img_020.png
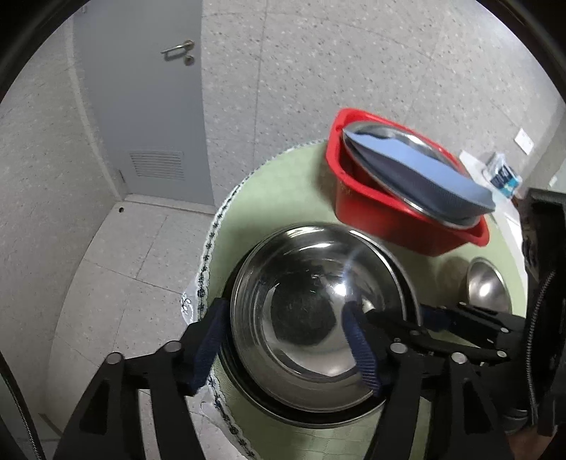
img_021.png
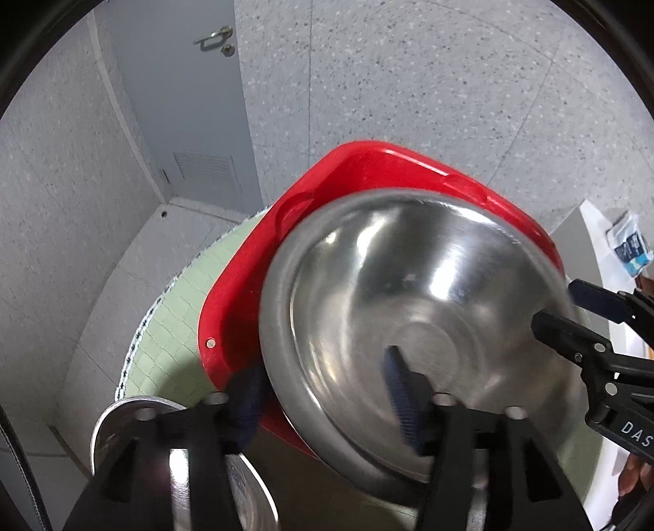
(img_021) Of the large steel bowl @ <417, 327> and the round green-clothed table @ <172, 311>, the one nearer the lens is the large steel bowl.
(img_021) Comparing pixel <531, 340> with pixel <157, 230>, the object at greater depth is pixel <157, 230>.
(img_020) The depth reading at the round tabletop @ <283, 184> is 35.7 centimetres.
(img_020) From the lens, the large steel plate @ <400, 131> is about 33.8 centimetres away.
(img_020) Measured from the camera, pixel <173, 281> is 131.5 centimetres away.
